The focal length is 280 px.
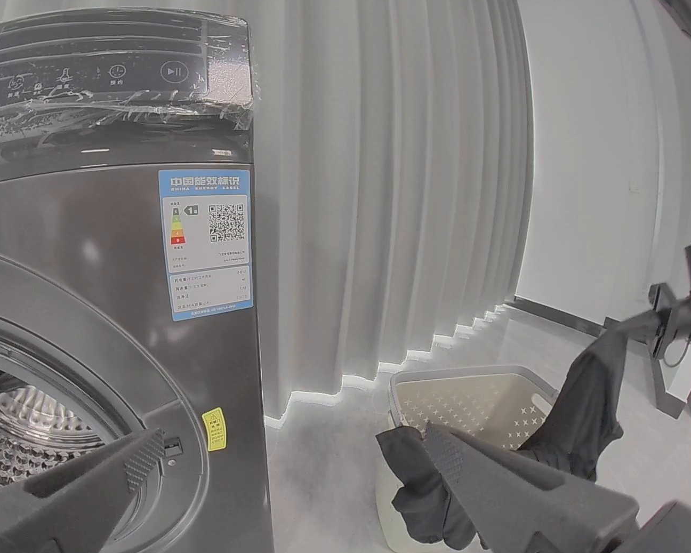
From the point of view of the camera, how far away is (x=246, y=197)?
0.192m

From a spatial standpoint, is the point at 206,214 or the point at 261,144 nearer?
the point at 206,214

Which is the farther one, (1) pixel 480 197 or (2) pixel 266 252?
(1) pixel 480 197

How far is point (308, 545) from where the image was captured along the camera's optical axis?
44.5 centimetres

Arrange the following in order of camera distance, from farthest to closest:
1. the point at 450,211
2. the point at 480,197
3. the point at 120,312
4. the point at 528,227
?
the point at 528,227, the point at 480,197, the point at 450,211, the point at 120,312

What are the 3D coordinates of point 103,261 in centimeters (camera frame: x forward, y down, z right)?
(13.7, -1.2, -15.5)

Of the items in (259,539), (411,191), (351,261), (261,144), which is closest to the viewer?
(259,539)

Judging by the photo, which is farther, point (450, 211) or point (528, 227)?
point (528, 227)

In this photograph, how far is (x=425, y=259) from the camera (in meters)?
1.184

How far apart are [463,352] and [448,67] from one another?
129.6 centimetres

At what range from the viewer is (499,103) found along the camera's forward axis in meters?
1.359

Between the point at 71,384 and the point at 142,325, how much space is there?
0.082m

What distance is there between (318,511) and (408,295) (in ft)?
2.661

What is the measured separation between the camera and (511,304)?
6.942 feet

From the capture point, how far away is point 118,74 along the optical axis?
11.1 cm

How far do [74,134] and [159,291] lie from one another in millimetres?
120

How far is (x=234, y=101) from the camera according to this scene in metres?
0.159

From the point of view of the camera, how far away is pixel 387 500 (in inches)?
19.35

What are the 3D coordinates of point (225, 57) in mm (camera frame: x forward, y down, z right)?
(152, -156, -76)

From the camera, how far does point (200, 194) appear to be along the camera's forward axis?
169 millimetres

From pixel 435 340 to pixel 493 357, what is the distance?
310 millimetres

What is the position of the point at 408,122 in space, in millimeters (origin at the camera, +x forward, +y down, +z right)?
(912, -534, 236)

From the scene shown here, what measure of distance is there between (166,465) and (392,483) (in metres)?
0.442
